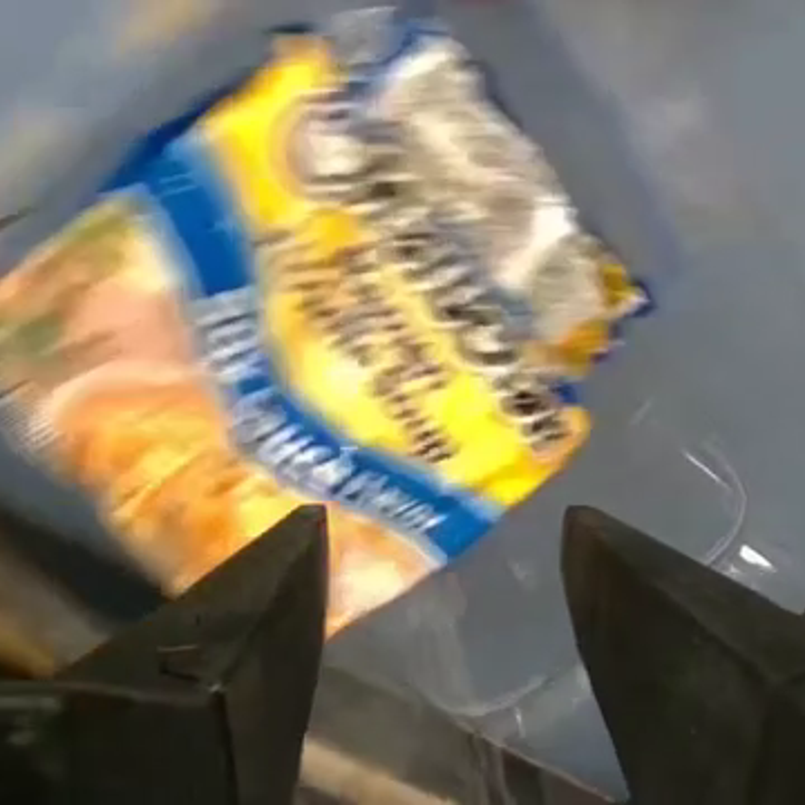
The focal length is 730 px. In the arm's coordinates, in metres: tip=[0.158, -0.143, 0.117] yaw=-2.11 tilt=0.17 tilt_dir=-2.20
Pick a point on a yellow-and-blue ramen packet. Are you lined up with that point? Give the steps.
Yellow-and-blue ramen packet: pixel (309, 356)
Going straight down, the gripper lands at: (384, 405)
Gap right in the picture ≈ -0.016 m
Gap up in the picture ≈ 0.011 m
Picture right, in the arm's axes = (cos(yaw), sin(yaw)) = (cos(-2.11), sin(-2.11)) = (-0.513, -0.858)
Picture up, in the arm's axes = (-sin(yaw), cos(yaw)) = (0.858, -0.513)
Move = gap right * picture right + gap up * picture up = -0.016 * (-0.513, -0.858) + 0.011 * (0.858, -0.513) = (0.018, 0.008) m
Goal = tip + move = (0.158, -0.143) + (0.018, 0.008) = (0.176, -0.135) m
Distance to move = sqrt(0.018^2 + 0.008^2) = 0.01970 m
Lined up (within 0.02 m)? 0.01970 < 0.02, so yes
